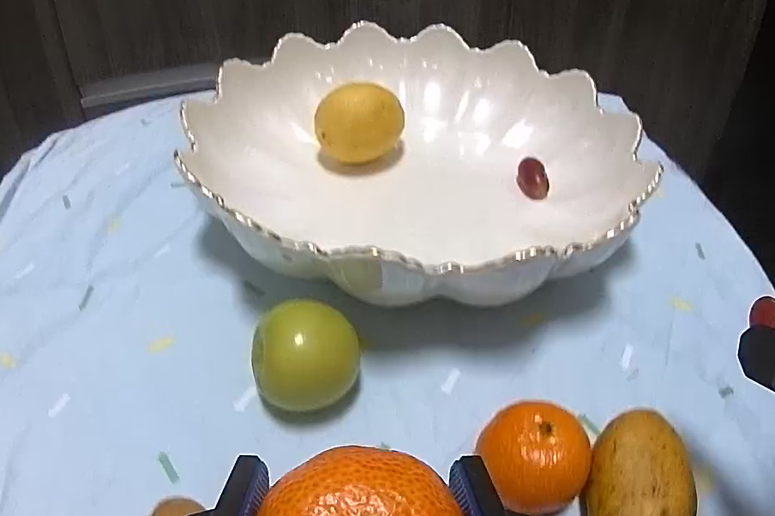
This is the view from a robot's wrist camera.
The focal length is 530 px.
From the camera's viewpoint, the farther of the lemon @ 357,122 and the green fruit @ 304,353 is the lemon.
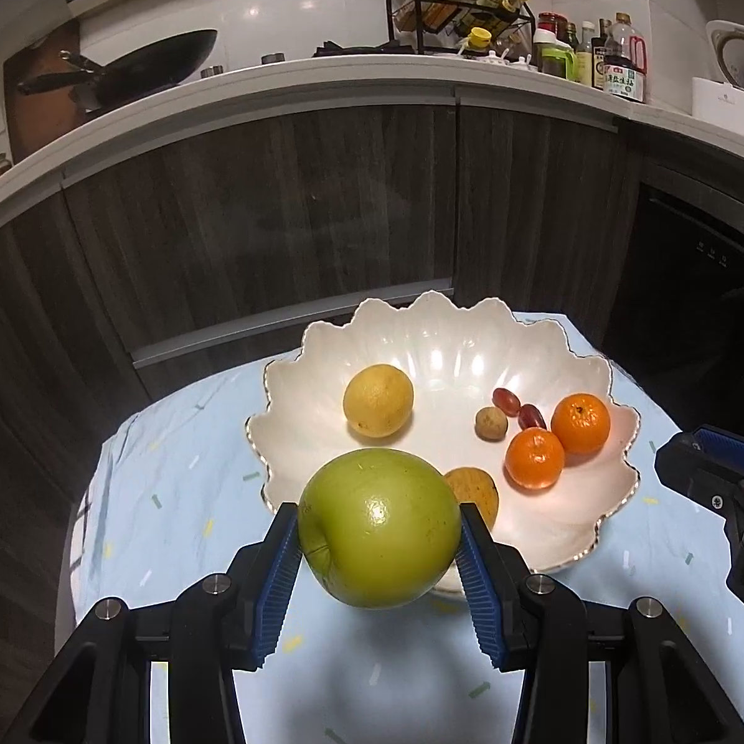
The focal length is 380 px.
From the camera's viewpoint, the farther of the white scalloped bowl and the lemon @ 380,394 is the white scalloped bowl.
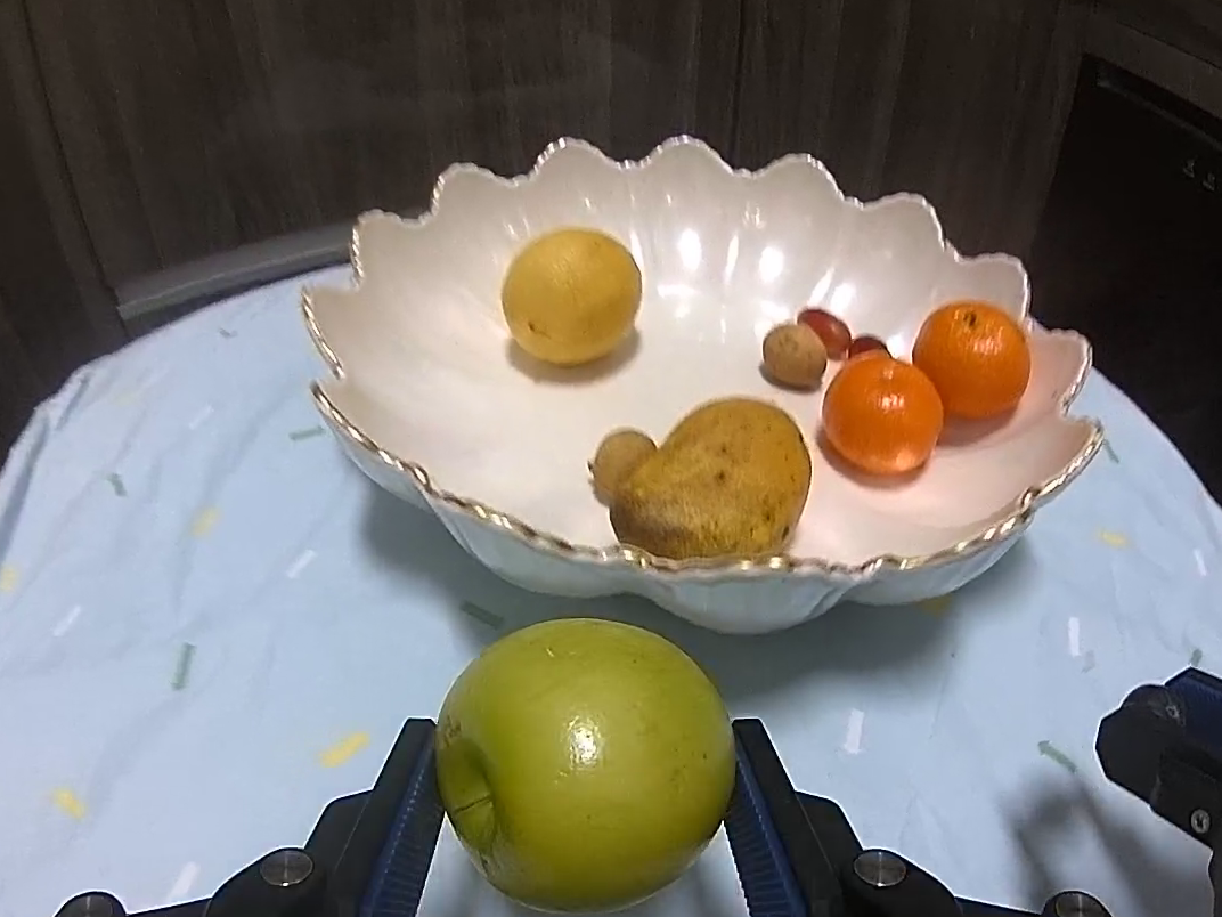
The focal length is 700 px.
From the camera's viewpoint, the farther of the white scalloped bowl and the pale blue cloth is the white scalloped bowl.
